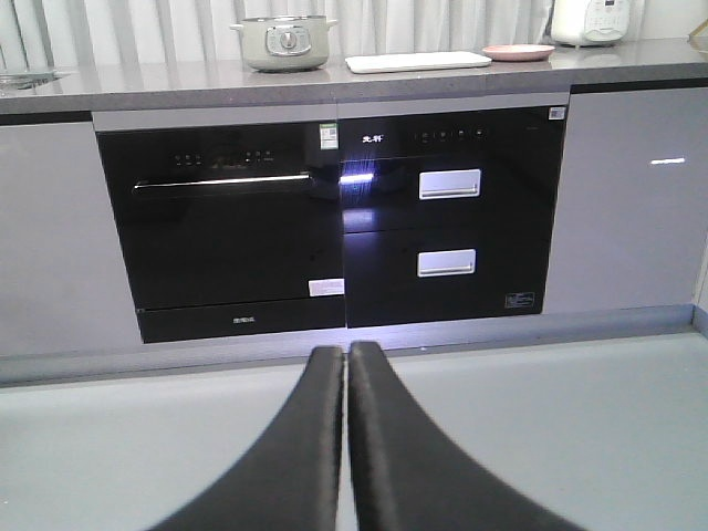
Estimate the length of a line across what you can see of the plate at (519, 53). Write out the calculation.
Real size ≈ 17.1 cm
Edges: (485, 53), (550, 53)
Size in pixels = 550 - 485 = 65 px
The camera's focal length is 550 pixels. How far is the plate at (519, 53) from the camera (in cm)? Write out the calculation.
Depth = focal length · real size / size in pixels = 550 · 17.1 / 65 = 144.7 cm
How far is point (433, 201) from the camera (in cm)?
147.4
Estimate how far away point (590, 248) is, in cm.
157.3
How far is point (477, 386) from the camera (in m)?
1.51
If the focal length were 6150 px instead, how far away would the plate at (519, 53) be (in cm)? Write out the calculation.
Depth = focal length · real size / size in pixels = 6150 · 17.1 / 65 = 1617.9 cm
